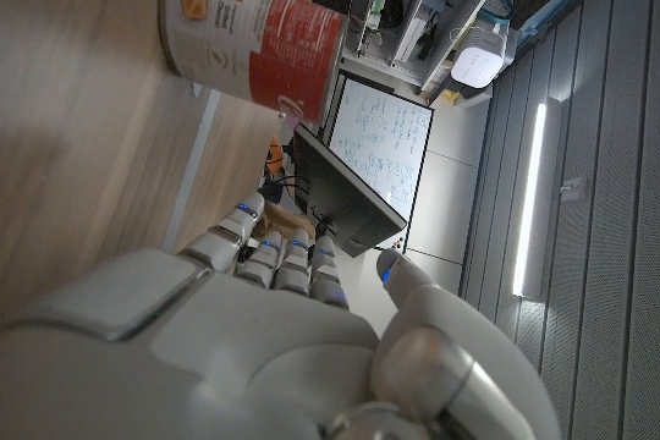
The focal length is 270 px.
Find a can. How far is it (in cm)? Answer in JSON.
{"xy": [256, 48], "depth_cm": 15.9}
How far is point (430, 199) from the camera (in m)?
2.545
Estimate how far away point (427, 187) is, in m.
2.553
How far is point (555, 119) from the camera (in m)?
1.882
